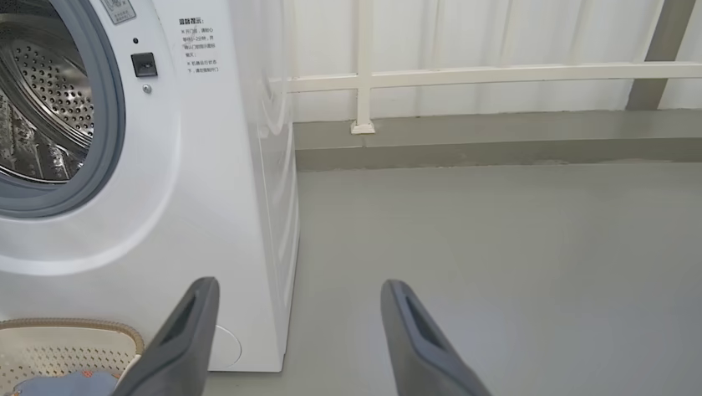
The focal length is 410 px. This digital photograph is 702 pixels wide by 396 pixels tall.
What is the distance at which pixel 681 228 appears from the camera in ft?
3.03

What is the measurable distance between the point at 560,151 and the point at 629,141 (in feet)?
0.55

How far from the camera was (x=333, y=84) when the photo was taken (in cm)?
114.2

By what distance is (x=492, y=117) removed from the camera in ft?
4.43

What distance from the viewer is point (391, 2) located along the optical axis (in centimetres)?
111.9

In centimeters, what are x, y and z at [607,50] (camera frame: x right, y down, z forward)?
(67.2, -38.7, 121.0)

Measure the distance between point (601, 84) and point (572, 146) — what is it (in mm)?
265

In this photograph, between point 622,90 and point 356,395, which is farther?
point 622,90

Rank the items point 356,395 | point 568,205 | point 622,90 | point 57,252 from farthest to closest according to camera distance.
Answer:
point 622,90 > point 568,205 > point 356,395 > point 57,252

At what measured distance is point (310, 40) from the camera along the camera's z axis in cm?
113.6

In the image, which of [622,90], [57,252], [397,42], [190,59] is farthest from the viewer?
[622,90]

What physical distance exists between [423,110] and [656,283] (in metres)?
0.78

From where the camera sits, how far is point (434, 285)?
77.0 cm

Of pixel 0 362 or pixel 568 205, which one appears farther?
pixel 568 205

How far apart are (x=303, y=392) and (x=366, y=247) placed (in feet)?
1.22

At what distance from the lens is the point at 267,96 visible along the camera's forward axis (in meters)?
0.50

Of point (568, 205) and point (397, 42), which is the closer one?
point (568, 205)

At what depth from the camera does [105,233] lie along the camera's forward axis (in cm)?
45.1

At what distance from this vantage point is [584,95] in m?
1.34

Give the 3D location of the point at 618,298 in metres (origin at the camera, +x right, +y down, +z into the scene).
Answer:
(0.439, 0.168, 0.742)

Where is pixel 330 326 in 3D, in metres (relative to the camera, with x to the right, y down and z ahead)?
(-0.034, 0.213, 0.677)

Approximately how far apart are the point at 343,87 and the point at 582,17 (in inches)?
23.93

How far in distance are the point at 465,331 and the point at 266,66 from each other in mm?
494
